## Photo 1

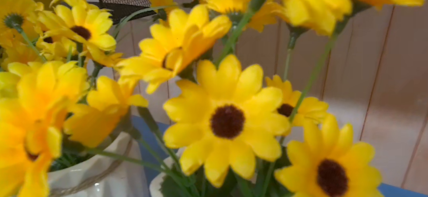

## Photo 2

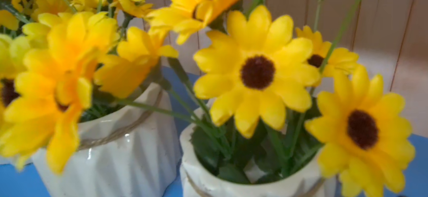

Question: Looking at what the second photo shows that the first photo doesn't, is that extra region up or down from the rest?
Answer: down

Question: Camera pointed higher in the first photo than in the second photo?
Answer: yes

